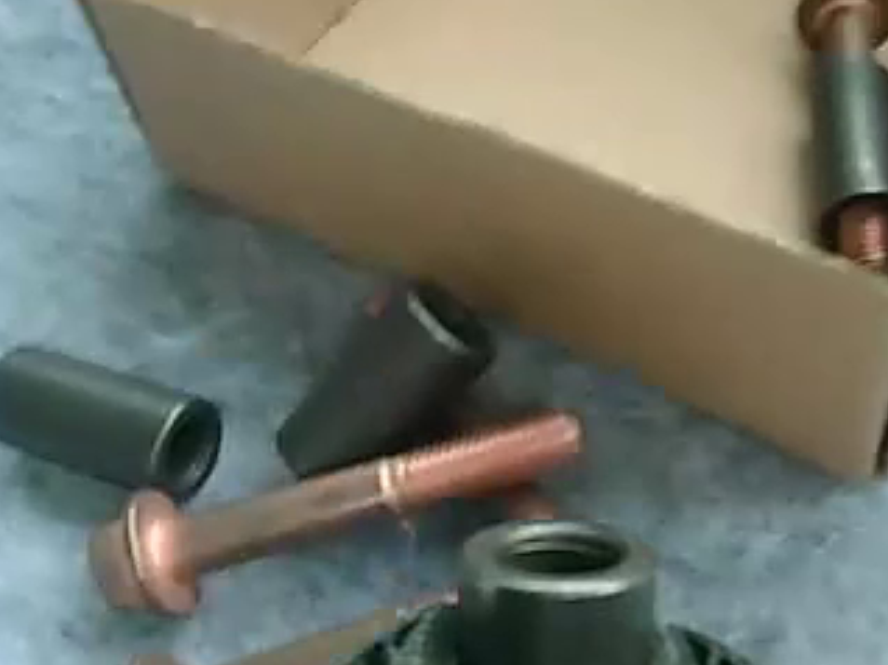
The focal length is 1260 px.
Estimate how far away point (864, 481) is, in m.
0.205
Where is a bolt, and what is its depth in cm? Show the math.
Pixel: (154, 554)
Endpoints: (90, 566), (526, 481)
Span in the image = sqrt((526 - 90)**2 + (566 - 481)**2) = 444 px
Physical span ~ 6.5 cm
Distance from the camera = focal length * physical span / span in the image = 1260 * 6.5 / 444 = 18.4 cm
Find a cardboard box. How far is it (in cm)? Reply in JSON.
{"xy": [445, 9], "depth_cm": 27.1}
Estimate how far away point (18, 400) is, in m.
0.201
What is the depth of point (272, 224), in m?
0.241
